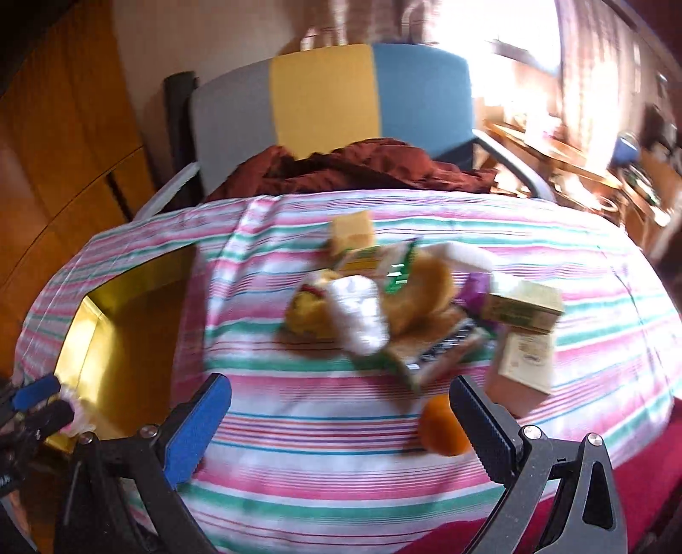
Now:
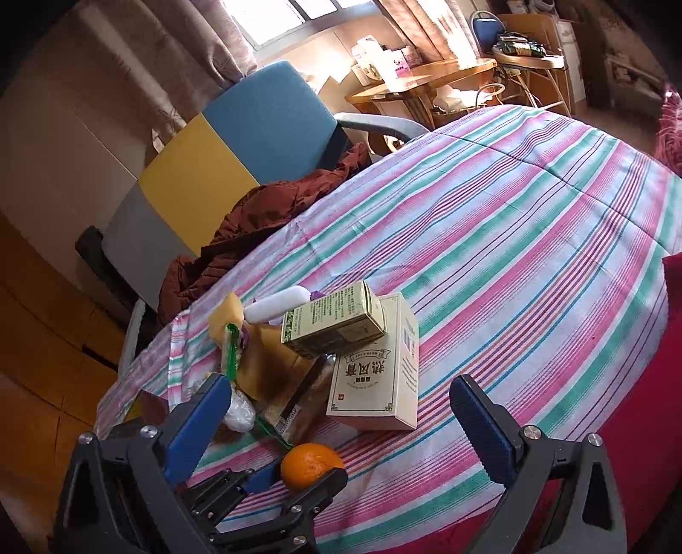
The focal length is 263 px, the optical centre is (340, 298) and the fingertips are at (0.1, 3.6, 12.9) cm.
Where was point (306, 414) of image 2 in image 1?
[440, 365]
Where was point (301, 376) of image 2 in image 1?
[448, 329]
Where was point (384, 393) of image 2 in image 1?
[546, 375]
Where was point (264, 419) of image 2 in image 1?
[387, 351]
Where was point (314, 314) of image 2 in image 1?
[525, 288]
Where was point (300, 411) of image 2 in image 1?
[440, 360]
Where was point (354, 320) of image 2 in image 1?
[553, 311]
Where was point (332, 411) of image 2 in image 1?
[507, 373]
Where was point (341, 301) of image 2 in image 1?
[544, 292]
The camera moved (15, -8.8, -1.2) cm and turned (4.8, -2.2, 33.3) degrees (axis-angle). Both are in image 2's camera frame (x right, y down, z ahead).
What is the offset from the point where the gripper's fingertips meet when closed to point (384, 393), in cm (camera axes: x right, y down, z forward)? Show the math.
In image 1: (546, 375)
Lens distortion: too large to triangulate
Depth by eye: about 15.5 cm
Right of the camera: about 2.8 cm
Down from the camera: about 6.0 cm
Offset = (right, down, depth) - fingertips = (2.8, 6.0, 15.5) - (0.1, 3.6, 12.9) = (2.7, 2.4, 2.6) cm
Between the fingers? no
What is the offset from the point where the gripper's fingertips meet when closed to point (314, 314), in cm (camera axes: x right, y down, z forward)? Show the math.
In image 1: (525, 288)
Lens distortion: too large to triangulate
Depth by eye: about 18.6 cm
Right of the camera = (x - centre x) * depth / focal length = (314 - 340) * 18.6 / 263 = -1.8 cm
Down from the camera = (y - centre y) * depth / focal length = (314 - 298) * 18.6 / 263 = 1.1 cm
Offset = (right, down, depth) - fingertips = (-1.8, 1.1, 18.6) - (0.1, 3.6, 12.9) = (-1.9, -2.5, 5.7) cm
Between the fingers? no
